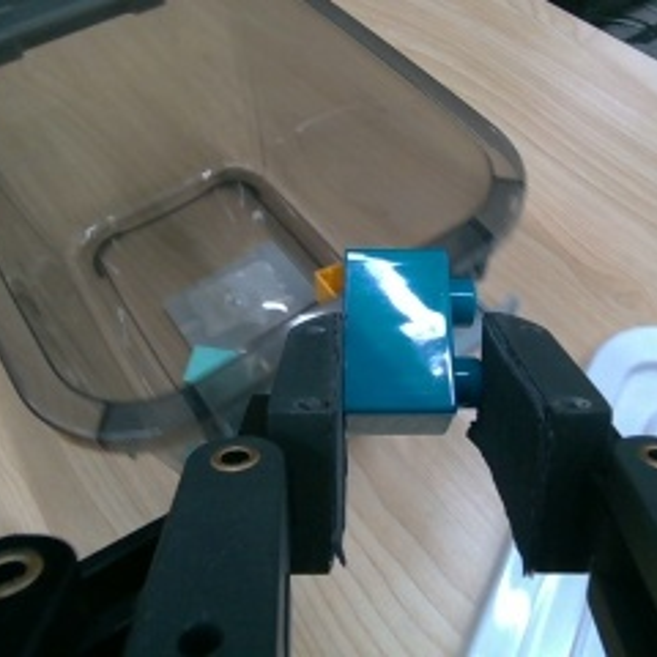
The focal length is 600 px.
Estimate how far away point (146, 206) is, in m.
0.359
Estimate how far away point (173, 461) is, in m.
0.270
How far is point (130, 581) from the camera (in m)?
0.065
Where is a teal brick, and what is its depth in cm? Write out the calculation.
Pixel: (398, 335)
Edges: (346, 333), (453, 330)
Span in pixels = √((453 - 346)² + (333 - 330)²) = 107 px
Real span ≈ 1.8 cm
Depth = focal length × real span / span in pixels = 600 × 1.8 / 107 = 10.1 cm
